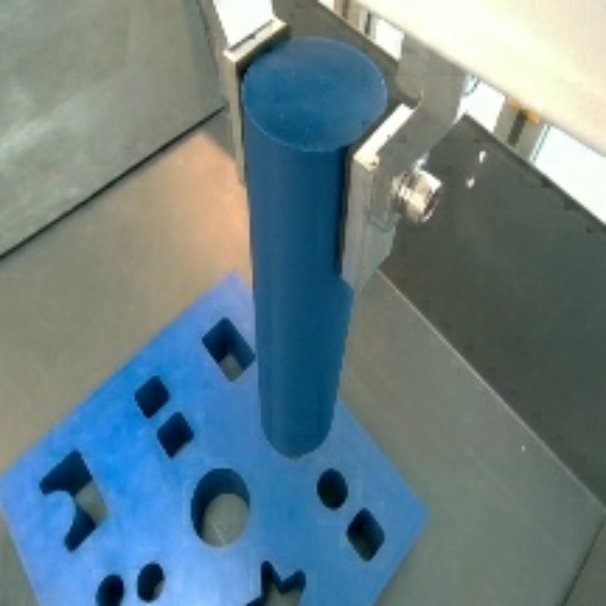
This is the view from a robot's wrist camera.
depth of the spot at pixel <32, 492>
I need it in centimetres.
31.0
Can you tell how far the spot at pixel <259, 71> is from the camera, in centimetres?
12.1
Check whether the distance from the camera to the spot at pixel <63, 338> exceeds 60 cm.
no
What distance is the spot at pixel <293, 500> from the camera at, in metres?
0.322
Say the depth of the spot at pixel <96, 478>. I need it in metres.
0.317
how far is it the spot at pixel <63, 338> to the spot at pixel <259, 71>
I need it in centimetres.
38.5
